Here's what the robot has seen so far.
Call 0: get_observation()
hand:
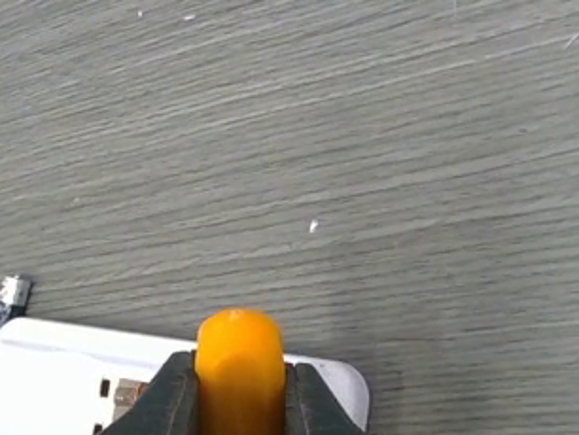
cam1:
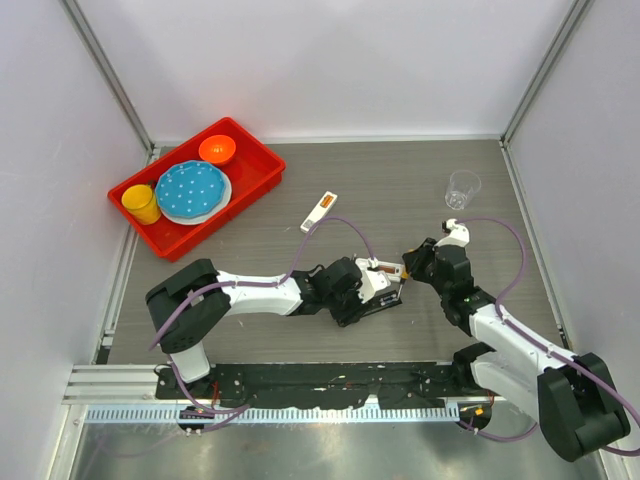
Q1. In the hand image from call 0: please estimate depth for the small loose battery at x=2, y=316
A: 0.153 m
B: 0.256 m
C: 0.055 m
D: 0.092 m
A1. B

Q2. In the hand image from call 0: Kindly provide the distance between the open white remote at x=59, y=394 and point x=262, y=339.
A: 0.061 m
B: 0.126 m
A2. B

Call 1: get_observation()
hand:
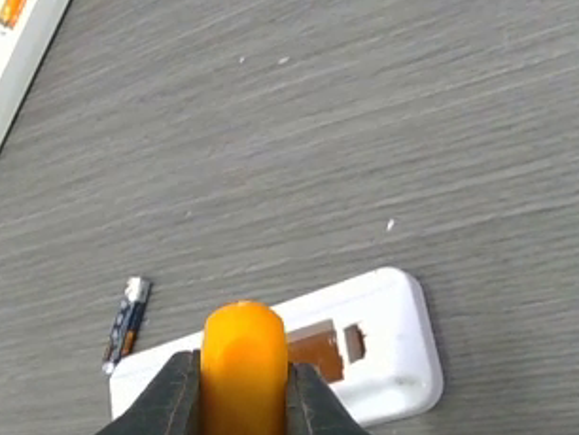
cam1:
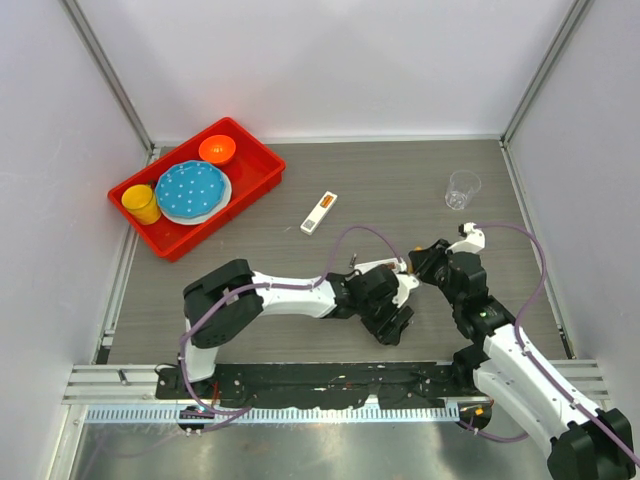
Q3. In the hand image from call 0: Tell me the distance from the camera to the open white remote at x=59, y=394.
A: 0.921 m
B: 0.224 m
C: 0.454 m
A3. B

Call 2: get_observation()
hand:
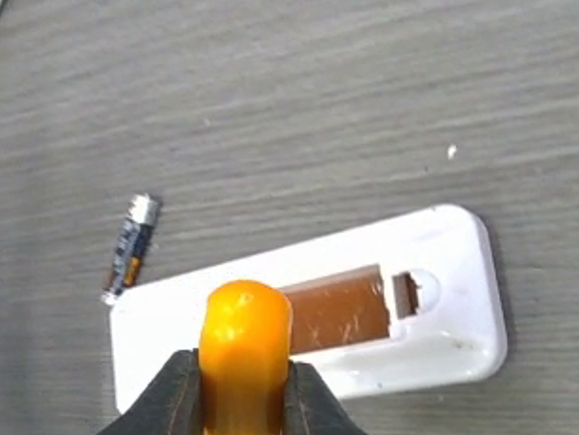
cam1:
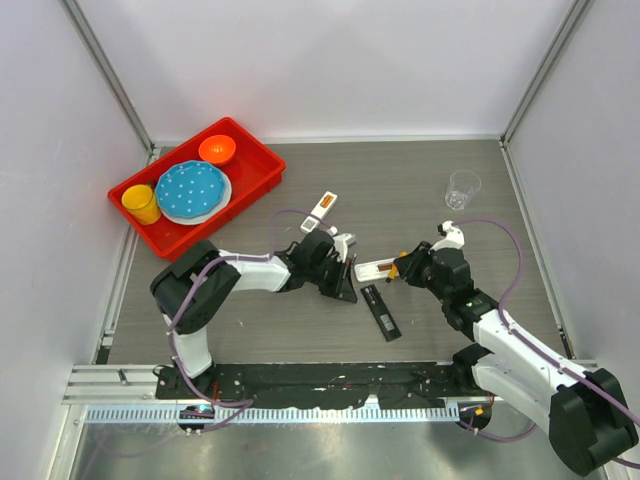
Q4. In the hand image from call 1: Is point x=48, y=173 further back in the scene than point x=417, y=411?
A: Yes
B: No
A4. A

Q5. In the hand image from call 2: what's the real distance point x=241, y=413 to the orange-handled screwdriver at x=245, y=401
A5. 0.003 m.

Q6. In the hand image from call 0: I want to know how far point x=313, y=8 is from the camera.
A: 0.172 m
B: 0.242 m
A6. B

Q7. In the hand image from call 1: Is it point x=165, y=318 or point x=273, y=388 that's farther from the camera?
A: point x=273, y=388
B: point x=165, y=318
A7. B

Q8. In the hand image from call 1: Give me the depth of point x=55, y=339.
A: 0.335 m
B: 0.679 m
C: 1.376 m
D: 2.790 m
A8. A

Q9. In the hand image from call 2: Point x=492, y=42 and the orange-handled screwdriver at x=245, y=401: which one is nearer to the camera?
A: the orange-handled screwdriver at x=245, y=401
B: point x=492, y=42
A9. A

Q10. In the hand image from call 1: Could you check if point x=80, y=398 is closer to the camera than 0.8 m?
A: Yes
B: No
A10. A

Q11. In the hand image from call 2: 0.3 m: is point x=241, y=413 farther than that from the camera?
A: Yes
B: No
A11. B

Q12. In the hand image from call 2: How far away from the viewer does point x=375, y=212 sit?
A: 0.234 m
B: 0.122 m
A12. A

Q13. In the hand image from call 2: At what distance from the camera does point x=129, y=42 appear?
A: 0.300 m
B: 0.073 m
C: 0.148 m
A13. A

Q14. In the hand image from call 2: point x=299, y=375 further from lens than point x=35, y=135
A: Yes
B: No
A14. B

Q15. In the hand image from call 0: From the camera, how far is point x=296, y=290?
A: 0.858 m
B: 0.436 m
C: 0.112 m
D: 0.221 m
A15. D

